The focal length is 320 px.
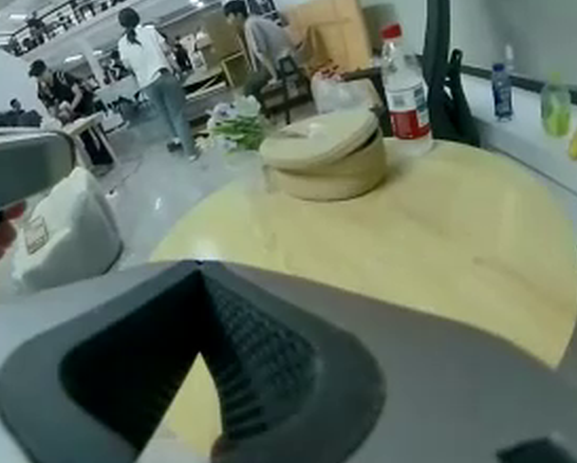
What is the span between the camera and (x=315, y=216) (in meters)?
0.51

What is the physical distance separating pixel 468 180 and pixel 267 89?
2.62m

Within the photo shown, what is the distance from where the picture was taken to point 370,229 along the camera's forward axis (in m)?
0.46

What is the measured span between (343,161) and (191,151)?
2767mm

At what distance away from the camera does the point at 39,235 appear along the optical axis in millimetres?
1591

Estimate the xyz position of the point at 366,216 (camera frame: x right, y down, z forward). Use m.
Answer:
(0.112, -0.018, 0.480)

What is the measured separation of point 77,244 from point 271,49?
2.11 meters

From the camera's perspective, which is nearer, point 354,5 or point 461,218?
point 461,218

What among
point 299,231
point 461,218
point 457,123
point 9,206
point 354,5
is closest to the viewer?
point 9,206

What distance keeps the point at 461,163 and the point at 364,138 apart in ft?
0.57

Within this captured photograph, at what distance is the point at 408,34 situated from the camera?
1665mm

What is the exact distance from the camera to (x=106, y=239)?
1.77 m

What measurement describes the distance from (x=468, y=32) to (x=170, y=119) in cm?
256.1

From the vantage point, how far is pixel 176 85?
2.66m

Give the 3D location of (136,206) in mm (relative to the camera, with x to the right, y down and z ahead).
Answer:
(-1209, -150, 2414)

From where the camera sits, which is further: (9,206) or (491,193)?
(491,193)

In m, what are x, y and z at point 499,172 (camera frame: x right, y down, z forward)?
(0.317, -0.066, 0.458)

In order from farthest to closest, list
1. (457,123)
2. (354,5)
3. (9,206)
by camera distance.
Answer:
(354,5) → (457,123) → (9,206)

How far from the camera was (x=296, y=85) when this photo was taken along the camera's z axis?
283.4 cm

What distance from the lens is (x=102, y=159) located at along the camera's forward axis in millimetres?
3328

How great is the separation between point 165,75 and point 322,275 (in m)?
2.83

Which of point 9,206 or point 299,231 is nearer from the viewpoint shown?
point 9,206

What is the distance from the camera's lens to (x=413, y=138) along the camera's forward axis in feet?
1.77
